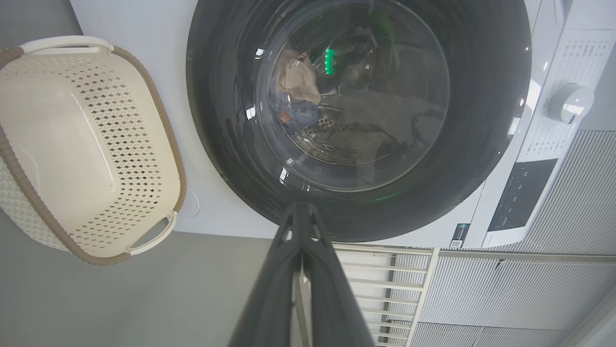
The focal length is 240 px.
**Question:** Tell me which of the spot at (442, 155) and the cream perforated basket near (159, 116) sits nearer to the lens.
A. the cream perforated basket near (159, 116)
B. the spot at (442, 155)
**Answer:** B

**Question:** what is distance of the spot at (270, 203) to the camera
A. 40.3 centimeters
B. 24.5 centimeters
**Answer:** A

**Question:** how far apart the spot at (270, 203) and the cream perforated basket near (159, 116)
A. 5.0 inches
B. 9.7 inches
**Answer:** B

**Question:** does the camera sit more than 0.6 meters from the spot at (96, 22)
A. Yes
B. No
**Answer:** B

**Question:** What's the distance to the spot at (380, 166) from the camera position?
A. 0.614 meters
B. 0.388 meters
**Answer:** B

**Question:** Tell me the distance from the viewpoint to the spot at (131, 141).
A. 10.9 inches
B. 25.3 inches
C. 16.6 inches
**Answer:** C

